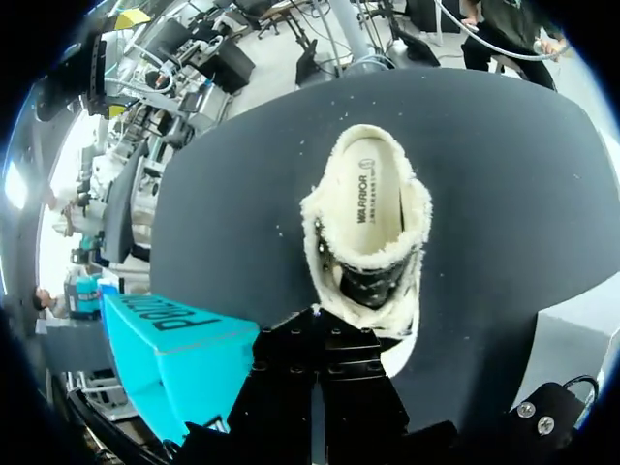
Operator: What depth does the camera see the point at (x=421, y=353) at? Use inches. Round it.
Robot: Roughly 7 in from the viewpoint.
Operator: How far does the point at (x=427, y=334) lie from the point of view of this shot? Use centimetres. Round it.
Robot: Roughly 18 cm.
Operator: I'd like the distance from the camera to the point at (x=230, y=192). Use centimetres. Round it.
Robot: The camera is 32 cm from the point at (x=230, y=192).
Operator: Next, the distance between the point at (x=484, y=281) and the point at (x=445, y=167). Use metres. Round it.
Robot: Close to 0.14 m.
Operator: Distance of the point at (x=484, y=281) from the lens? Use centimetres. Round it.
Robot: About 16 cm from the camera.
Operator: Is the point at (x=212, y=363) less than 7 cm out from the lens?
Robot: nope
